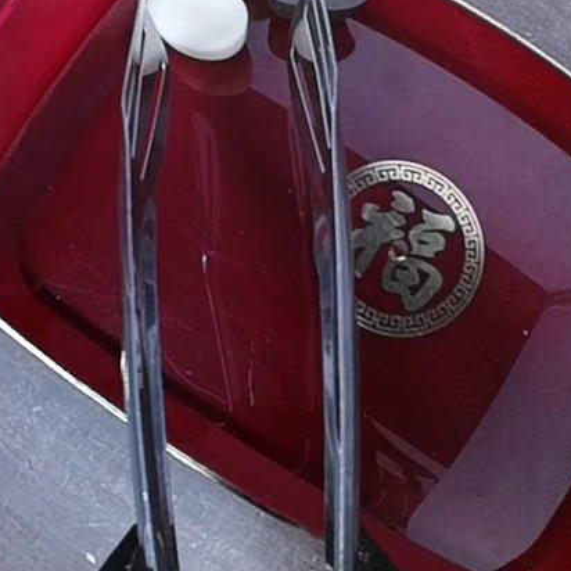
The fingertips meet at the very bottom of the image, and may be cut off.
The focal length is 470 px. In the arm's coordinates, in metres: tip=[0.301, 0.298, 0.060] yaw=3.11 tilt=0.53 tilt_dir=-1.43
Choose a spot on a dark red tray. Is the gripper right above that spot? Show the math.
Dark red tray: at (520, 406)
Spot straight below the gripper: (257, 503)
Offset right in the image: about 0.084 m
Offset up in the image: about 0.020 m
Image right, in the arm's axes = (cos(yaw), sin(yaw)) = (cos(3.11), sin(3.11)) = (-1.000, 0.032)
Image up, in the arm's axes = (-sin(yaw), cos(yaw)) = (-0.032, -1.000)
Move = offset right * image right + offset up * image up = 0.084 * (-1.000, 0.032) + 0.020 * (-0.032, -1.000) = (-0.085, -0.017) m
Goal = tip + move = (0.301, 0.298) + (-0.085, -0.017) = (0.216, 0.281) m
Length of the move = sqrt((-0.085)^2 + (-0.017)^2) = 0.087 m
Lined up (within 0.02 m)? 0.087 >= 0.02, so no
